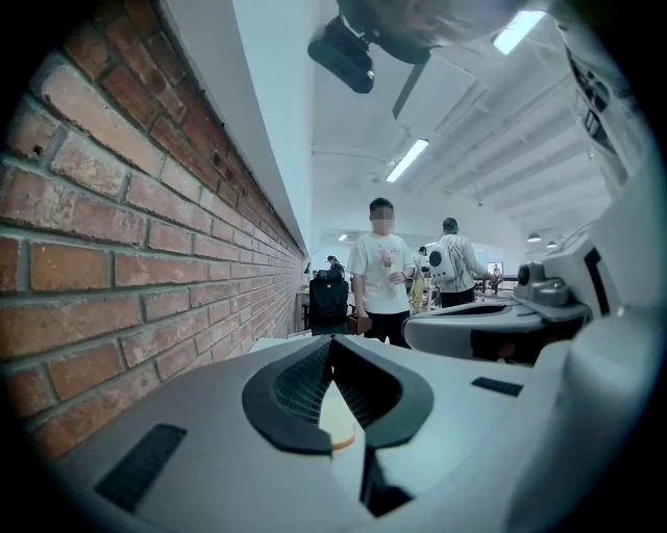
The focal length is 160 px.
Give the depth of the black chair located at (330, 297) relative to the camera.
Approximately 6.4ft.
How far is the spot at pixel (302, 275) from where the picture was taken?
Approximately 10.4ft.
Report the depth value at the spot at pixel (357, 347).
Approximately 0.3ft.
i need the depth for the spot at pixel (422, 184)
Approximately 11.1ft.
